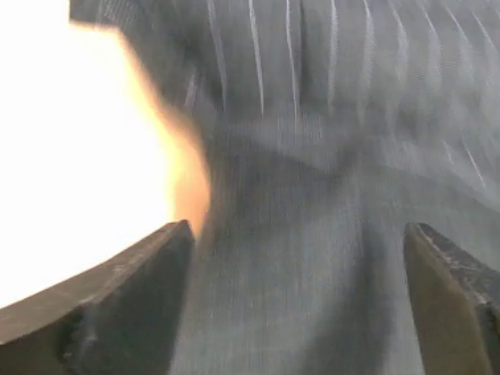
What distance lies between the fabric located at (476, 44) and the tips of the gripper?
Options: 39.2cm | 12.6cm | 22.2cm
Answer:
12.6cm
